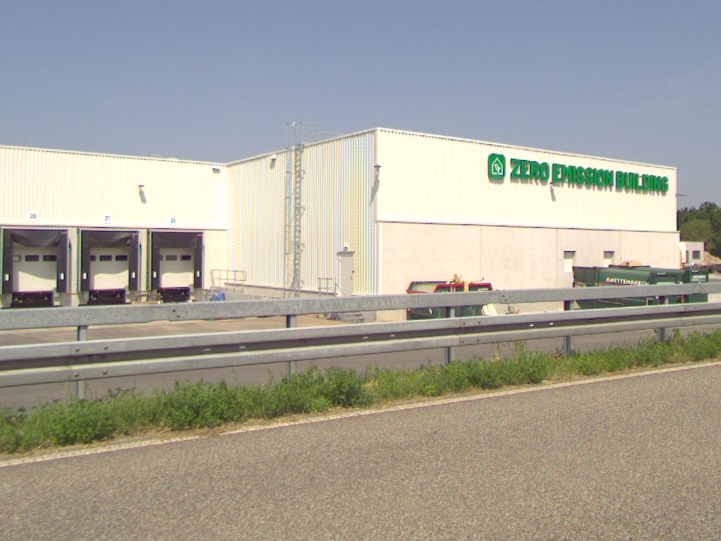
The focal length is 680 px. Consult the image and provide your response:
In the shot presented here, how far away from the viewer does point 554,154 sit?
125ft

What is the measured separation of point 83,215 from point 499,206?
2334cm

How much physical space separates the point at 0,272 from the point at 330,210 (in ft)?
58.7

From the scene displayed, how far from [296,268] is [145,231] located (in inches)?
404

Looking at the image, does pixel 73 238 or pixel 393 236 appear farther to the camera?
pixel 73 238

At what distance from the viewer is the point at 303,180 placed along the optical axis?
35.5 metres

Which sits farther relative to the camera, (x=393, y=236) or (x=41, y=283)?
(x=41, y=283)

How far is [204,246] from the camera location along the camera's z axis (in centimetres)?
4279

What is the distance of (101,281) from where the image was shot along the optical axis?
39.4m

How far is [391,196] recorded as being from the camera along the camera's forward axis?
3128cm

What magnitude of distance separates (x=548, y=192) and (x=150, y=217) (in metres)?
23.4

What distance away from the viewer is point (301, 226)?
35815mm

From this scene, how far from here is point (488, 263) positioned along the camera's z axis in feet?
115

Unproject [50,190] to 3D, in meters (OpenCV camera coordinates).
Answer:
(-17.35, -4.29, 37.31)

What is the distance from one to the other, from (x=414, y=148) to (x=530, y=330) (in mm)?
24612

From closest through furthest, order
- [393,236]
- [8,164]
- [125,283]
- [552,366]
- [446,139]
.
[552,366] < [393,236] < [446,139] < [8,164] < [125,283]

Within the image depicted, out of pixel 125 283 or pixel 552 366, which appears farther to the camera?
pixel 125 283

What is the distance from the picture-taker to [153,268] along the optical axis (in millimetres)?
40154

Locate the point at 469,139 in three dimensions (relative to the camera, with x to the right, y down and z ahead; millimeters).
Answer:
(5483, -6352, 34159)

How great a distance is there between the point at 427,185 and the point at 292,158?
322 inches

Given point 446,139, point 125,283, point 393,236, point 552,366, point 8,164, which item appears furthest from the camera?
point 125,283

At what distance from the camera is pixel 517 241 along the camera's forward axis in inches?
1429

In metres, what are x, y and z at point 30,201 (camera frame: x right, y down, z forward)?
(-18.21, -3.65, 36.71)
